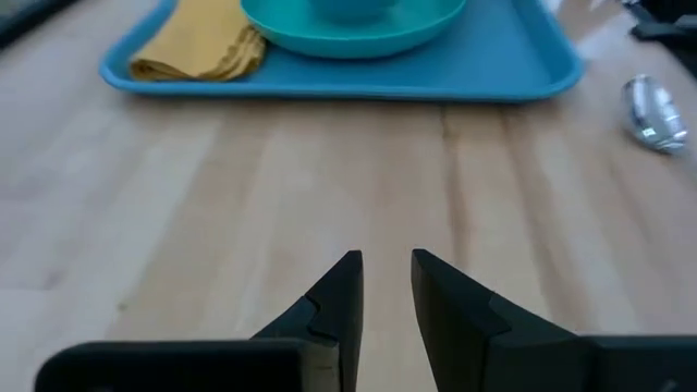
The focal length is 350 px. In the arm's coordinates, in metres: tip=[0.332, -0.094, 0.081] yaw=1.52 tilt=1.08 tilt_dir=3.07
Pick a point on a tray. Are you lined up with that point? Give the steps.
Tray: pixel (501, 68)
Spot straight below the gripper: (367, 359)
Error right in the image ≈ 0.139 m
Error up in the image ≈ 0.265 m
Image right, in the arm's axes = (cos(yaw), sin(yaw)) = (cos(1.52), sin(1.52)) = (0.051, 0.999)
Image up, in the arm's axes = (-sin(yaw), cos(yaw)) = (-0.999, 0.051)
Move = error right · image right + error up · image up = 0.139 · (0.051, 0.999) + 0.265 · (-0.999, 0.051) = (-0.258, 0.152) m
New position = tip + move = (0.332, -0.094) + (-0.258, 0.152) = (0.074, 0.058) m
Distance to move = √((-0.258)² + 0.152²) = 0.299 m
Lined up (within 0.02 m)? 0.299 ≥ 0.02, so no
